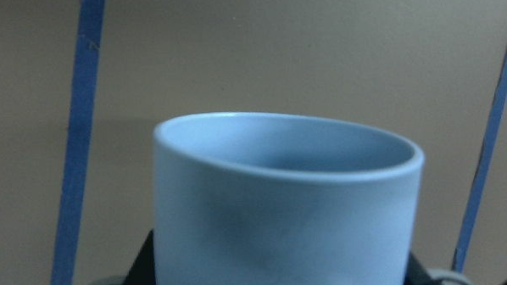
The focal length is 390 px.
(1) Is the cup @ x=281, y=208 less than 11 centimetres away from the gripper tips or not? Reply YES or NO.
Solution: YES.
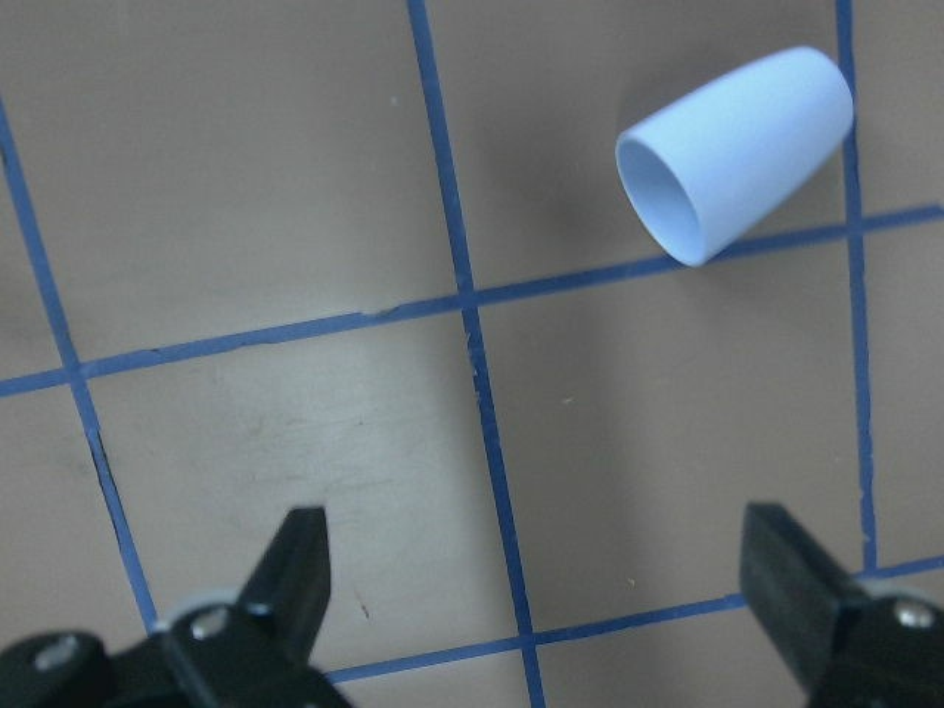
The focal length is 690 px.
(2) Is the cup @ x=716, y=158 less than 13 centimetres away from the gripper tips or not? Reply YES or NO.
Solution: NO.
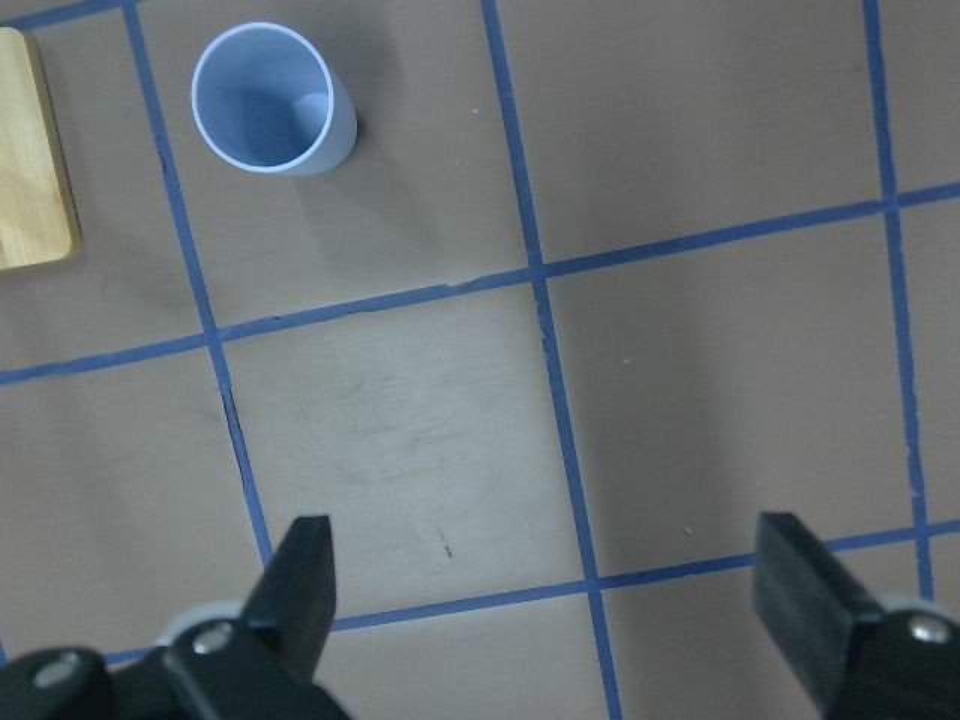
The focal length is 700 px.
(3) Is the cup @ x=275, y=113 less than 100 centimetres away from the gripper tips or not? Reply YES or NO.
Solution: YES.
